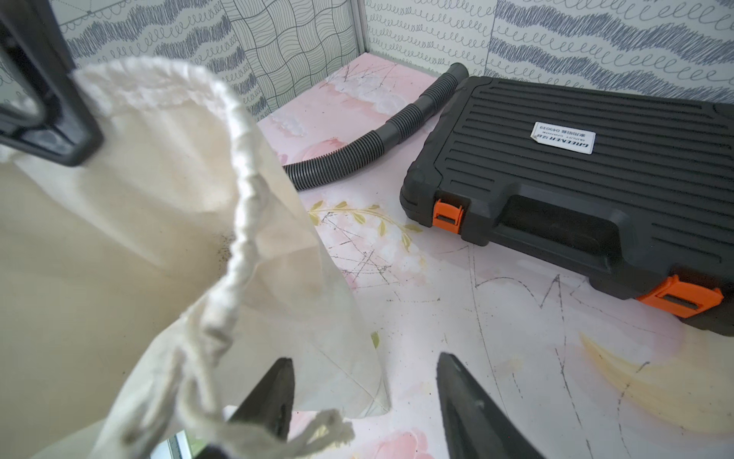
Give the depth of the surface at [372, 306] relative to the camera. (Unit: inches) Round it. approx. 13 in
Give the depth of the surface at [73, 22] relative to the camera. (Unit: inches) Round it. approx. 16 in
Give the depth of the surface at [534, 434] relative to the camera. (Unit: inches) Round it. approx. 10 in
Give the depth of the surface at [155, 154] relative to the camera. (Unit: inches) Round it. approx. 4 in
